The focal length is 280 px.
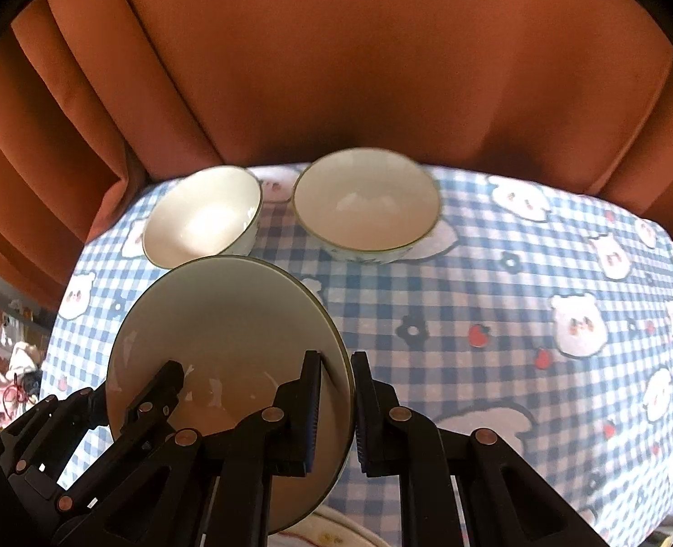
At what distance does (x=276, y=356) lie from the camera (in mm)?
143

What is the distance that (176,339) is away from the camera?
0.134m

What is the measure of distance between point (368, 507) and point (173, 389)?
0.176 m

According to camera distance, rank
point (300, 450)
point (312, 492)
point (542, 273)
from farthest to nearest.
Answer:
point (542, 273) → point (312, 492) → point (300, 450)

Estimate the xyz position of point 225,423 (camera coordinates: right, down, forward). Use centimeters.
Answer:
(-6.4, 8.5, 13.5)

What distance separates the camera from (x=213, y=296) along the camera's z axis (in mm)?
136

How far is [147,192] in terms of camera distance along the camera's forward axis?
1.206 feet

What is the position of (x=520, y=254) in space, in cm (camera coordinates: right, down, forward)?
(21.3, -2.5, 27.2)

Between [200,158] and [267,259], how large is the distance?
201mm

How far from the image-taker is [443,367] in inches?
8.67

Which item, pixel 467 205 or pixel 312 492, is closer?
pixel 312 492

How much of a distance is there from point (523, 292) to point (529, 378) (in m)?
0.092

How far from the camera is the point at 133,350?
0.115m

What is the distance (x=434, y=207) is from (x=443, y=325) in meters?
0.106

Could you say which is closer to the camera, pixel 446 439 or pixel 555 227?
pixel 446 439

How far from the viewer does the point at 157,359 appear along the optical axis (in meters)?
0.126

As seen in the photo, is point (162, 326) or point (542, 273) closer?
point (162, 326)

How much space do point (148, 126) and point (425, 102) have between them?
337mm

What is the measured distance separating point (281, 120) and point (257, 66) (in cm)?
8.1

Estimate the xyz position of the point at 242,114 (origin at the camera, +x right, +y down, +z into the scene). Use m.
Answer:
(-0.112, -0.195, 0.287)

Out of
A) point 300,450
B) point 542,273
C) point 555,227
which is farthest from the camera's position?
point 555,227

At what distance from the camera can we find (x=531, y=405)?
19.2 cm

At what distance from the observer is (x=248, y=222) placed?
26.7 centimetres
